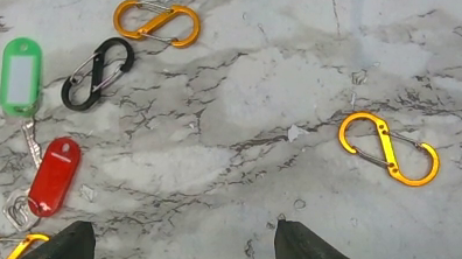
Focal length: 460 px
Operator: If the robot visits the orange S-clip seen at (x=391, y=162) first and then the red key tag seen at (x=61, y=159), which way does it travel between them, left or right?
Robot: left
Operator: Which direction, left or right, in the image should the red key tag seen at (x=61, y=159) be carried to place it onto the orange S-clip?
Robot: right
